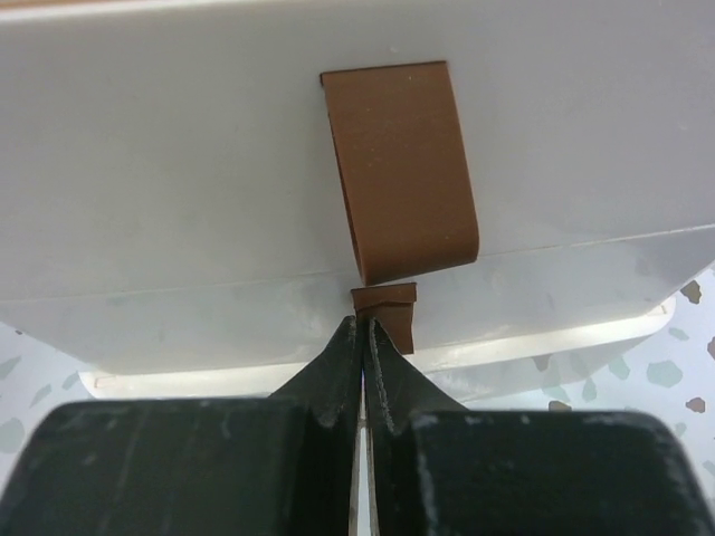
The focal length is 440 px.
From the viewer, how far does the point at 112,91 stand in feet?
0.231

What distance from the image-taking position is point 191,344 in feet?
0.535

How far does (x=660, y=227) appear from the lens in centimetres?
12.2

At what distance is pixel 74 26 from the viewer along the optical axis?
60 millimetres

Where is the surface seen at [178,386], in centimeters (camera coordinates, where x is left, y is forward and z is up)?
(8.1, 18.9, -4.8)

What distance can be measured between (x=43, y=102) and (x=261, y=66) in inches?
1.45

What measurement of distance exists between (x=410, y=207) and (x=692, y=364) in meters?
0.276

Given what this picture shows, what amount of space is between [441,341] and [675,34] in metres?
0.131

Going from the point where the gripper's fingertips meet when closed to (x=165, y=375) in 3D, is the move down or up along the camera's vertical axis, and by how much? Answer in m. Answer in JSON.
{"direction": "down", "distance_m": 0.026}

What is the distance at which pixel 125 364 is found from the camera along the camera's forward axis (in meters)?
0.178

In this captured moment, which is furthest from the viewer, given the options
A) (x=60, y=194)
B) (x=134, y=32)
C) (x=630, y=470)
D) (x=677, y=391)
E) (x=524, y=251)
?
(x=677, y=391)

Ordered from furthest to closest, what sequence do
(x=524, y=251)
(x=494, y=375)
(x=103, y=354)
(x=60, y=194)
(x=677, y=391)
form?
1. (x=677, y=391)
2. (x=494, y=375)
3. (x=103, y=354)
4. (x=524, y=251)
5. (x=60, y=194)

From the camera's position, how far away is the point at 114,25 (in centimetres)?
6.1

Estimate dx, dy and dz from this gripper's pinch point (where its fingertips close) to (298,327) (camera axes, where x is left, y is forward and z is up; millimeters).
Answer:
(23, 8, -1)

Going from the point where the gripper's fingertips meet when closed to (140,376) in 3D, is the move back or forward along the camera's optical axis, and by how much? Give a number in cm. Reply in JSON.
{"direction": "forward", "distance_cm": 4.0}

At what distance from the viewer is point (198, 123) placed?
76mm

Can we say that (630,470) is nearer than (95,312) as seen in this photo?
Yes

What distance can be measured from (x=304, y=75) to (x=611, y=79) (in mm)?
54

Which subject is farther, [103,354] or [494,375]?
[494,375]

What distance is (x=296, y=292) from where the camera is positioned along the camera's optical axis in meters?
0.133

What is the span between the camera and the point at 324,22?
63 mm

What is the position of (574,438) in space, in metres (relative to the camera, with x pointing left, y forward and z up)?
(-0.015, 0.032, -0.012)

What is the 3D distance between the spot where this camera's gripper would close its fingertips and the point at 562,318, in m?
0.085

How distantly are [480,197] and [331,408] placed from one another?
0.058 meters

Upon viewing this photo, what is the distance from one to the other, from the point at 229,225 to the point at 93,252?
0.121 ft

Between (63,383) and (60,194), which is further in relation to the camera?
(63,383)

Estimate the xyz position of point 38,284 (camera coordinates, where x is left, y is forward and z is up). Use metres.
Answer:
(0.090, 0.120, -0.003)
